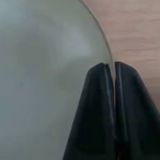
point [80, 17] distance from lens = 0.15 meters
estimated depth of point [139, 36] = 0.16 meters
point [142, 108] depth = 0.10 meters
